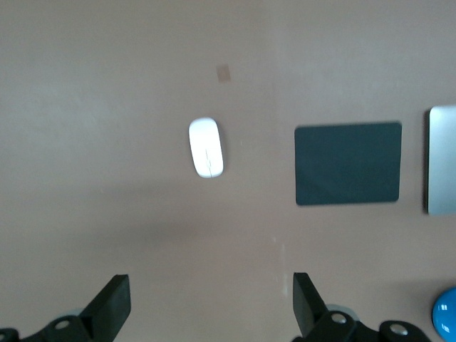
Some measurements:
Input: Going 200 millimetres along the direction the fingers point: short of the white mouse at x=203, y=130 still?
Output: yes
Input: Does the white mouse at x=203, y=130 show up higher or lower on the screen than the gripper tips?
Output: higher
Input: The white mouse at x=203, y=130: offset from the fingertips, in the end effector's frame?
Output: left: 43 millimetres, then up: 115 millimetres, then forward: 388 millimetres
